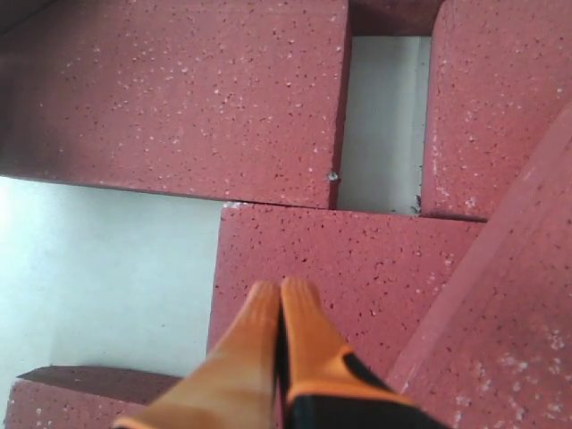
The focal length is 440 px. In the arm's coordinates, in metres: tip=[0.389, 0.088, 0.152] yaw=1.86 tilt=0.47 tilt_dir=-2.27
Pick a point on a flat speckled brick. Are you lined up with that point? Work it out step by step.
Flat speckled brick: at (357, 260)
Spot straight below the gripper: (339, 263)
Gap right in the image ≈ 0.010 m
Gap up in the image ≈ 0.001 m
Image right, in the arm's axes = (cos(yaw), sin(yaw)) = (cos(1.86), sin(1.86)) = (-0.285, 0.958)
Image up, in the arm's axes = (-sin(yaw), cos(yaw)) = (-0.958, -0.285)
Move = gap right × image right + gap up × image up = 0.010 × (-0.285, 0.958) + 0.001 × (-0.958, -0.285) = (-0.004, 0.009) m
New position = tip + move = (0.389, 0.088) + (-0.004, 0.009) = (0.385, 0.097) m
Distance to move = √((-0.004)² + 0.009²) = 0.010 m
Lined up (within 0.02 m)? 0.010 < 0.02, so yes
